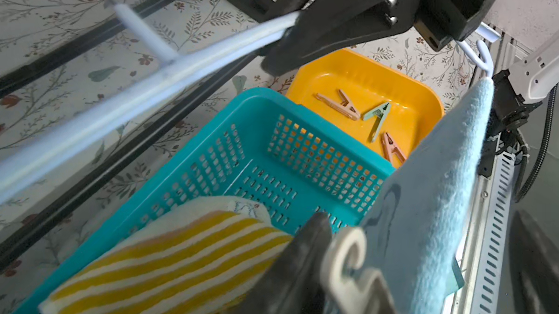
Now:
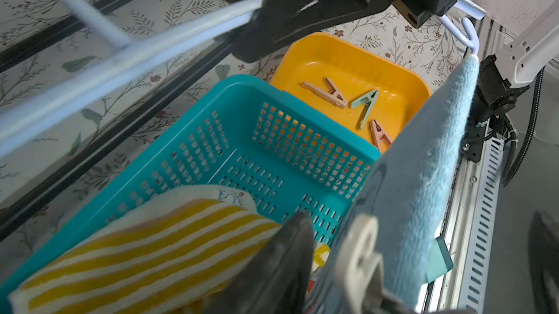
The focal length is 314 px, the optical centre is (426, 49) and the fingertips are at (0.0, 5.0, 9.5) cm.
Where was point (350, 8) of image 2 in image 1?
[374, 28]
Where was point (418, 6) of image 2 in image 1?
[440, 30]
